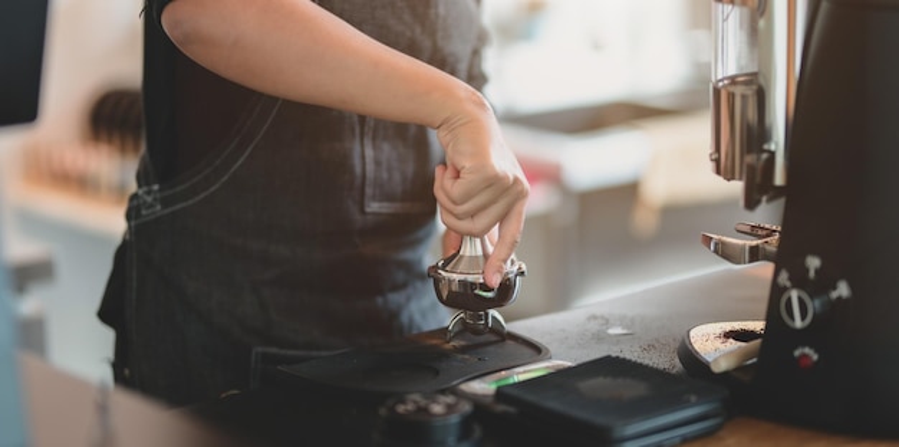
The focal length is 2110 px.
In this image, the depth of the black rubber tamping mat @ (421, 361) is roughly 149 centimeters.
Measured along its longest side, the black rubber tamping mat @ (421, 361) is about 18 centimeters.
